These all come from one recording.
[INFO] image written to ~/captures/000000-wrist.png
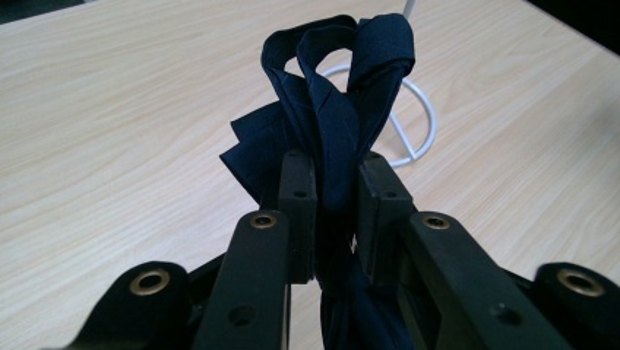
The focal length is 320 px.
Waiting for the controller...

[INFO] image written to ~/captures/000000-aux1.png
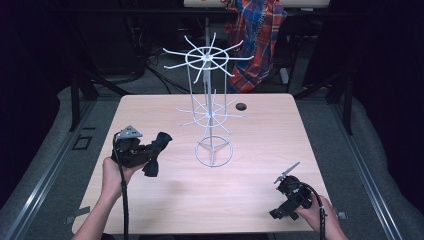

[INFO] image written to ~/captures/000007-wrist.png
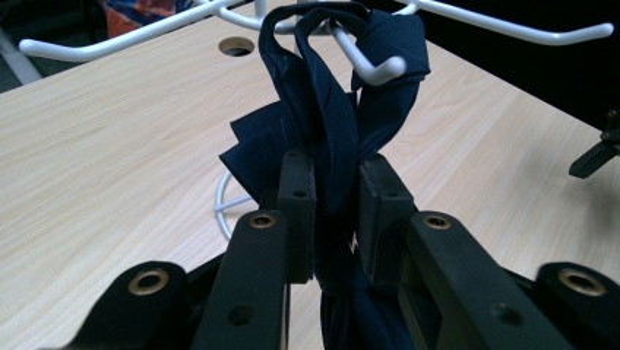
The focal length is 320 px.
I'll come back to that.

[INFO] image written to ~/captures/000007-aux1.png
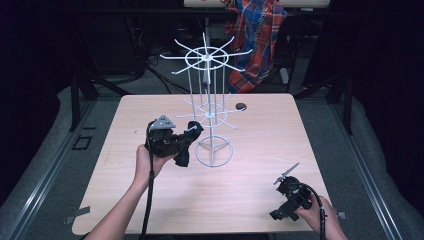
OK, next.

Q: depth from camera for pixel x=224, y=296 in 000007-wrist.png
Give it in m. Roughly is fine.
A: 0.05m
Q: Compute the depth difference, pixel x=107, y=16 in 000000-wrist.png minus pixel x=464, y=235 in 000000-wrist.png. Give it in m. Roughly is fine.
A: 0.29m
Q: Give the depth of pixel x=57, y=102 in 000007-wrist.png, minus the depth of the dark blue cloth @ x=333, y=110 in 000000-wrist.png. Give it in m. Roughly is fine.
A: 0.25m
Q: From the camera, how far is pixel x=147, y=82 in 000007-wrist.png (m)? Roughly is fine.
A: 0.38m
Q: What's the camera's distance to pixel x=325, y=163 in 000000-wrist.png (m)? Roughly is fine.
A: 0.10m
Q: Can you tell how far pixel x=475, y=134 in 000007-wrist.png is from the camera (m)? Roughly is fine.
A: 0.39m
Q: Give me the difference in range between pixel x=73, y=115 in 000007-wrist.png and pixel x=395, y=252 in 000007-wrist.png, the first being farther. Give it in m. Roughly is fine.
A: 0.25m
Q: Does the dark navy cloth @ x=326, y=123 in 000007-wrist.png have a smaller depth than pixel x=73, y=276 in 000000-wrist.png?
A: yes
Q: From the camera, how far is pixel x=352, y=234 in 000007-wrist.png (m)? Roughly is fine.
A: 0.10m
